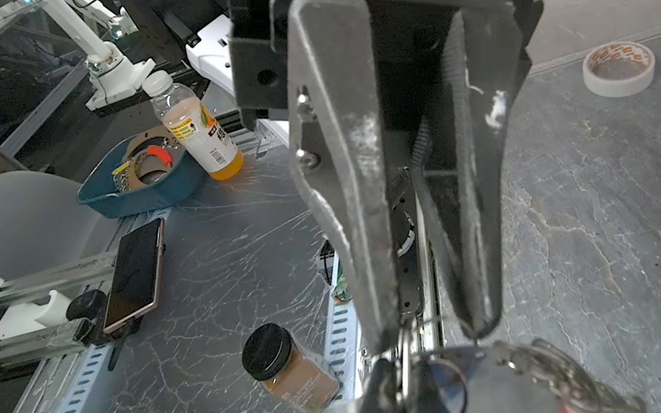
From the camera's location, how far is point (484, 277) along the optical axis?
9.5cm

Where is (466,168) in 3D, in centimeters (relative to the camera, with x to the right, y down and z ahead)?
(3.4, -0.9, 10.1)

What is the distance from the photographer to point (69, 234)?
1.071m

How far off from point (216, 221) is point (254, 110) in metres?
0.589

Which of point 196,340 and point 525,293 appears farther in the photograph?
point 196,340

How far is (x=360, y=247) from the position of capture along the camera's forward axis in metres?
0.096

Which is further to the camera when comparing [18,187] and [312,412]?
[18,187]

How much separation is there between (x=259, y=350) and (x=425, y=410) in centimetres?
35.0

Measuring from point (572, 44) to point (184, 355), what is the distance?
733 mm

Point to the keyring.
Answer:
(519,402)

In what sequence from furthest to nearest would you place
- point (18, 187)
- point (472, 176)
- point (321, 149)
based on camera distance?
1. point (18, 187)
2. point (321, 149)
3. point (472, 176)

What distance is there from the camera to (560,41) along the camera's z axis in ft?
2.081

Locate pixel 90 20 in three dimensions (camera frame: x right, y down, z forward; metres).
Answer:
(-0.619, -0.469, 1.175)

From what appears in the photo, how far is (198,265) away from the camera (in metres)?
0.689

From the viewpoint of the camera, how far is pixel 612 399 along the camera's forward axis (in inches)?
3.80

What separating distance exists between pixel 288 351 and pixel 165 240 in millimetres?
430

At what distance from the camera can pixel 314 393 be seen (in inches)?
17.41

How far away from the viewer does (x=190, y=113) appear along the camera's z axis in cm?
70.2
